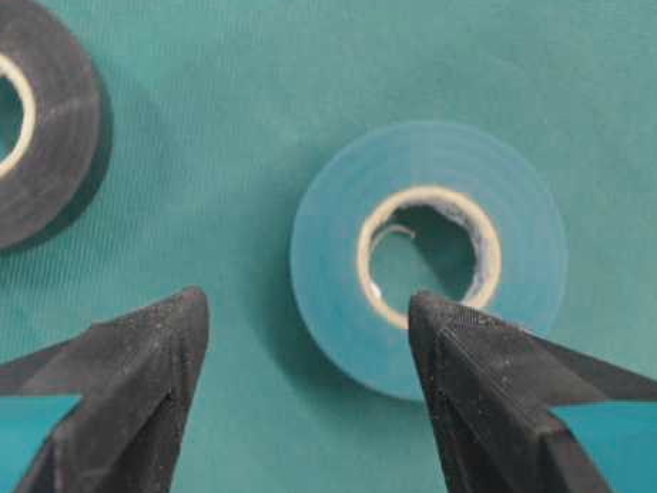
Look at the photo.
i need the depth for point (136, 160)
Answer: 9.8 in.
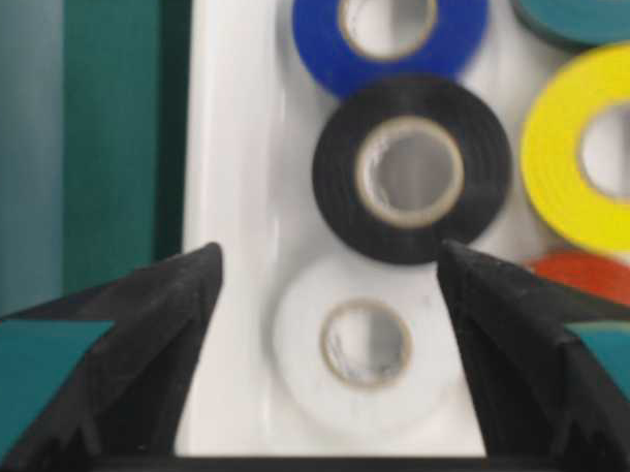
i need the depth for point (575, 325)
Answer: 4.0 in.
